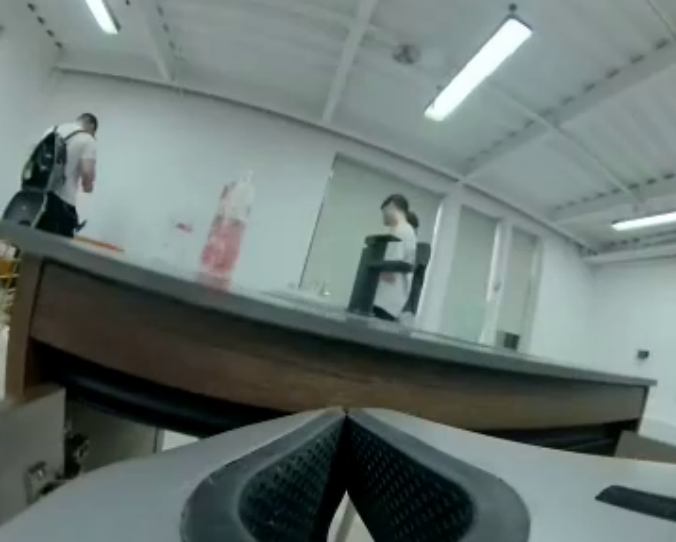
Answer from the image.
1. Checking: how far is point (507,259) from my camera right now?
367 centimetres from the camera.
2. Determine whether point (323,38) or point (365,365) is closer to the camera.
Closer: point (365,365)
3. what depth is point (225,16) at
Its depth is about 189 centimetres.
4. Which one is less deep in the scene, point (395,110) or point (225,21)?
point (225,21)
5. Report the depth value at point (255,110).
Point (255,110) sits about 301 centimetres away.
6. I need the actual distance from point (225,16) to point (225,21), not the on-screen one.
Just about 7 centimetres.
